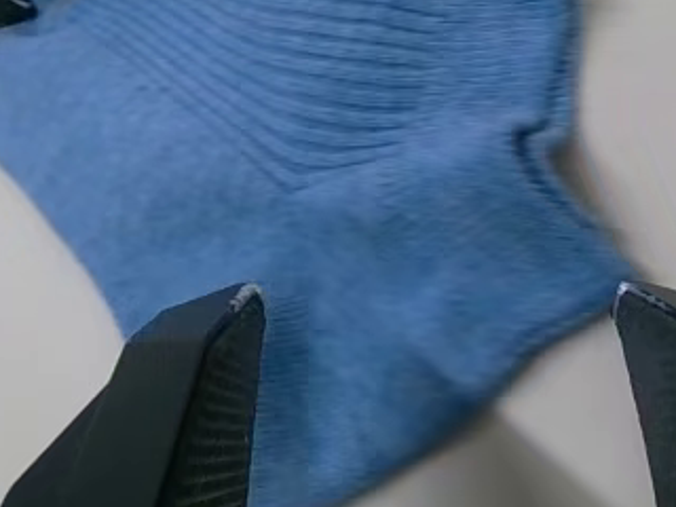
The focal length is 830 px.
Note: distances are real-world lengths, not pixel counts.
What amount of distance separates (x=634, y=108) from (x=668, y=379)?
0.050 meters

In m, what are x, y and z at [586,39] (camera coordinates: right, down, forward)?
(0.042, -0.036, 0.137)

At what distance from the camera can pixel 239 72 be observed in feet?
0.581

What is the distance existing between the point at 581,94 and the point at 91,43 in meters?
0.146

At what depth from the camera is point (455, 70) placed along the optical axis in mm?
139

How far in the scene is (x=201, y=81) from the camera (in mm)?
185

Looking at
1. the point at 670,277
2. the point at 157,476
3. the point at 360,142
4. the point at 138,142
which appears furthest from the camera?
the point at 138,142

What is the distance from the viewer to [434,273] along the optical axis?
12.4cm

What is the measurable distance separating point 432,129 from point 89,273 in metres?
0.090

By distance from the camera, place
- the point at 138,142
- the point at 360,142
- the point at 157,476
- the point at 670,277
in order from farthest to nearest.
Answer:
the point at 138,142, the point at 360,142, the point at 670,277, the point at 157,476

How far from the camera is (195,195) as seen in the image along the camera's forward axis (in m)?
0.167

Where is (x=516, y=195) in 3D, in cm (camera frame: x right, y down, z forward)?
(2.6, -0.8, 11.7)

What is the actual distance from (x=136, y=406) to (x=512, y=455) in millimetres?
63

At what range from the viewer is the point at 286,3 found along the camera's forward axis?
174 mm

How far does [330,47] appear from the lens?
0.158m

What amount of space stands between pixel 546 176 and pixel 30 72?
175 mm

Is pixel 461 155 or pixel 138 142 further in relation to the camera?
pixel 138 142

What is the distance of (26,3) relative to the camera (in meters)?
0.253

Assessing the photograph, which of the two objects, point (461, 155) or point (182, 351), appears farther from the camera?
point (461, 155)

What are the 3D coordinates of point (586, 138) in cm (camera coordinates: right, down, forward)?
(3.9, -1.8, 12.8)

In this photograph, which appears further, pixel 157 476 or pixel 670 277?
pixel 670 277

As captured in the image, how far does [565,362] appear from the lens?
0.116 metres

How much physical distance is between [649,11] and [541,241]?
46mm
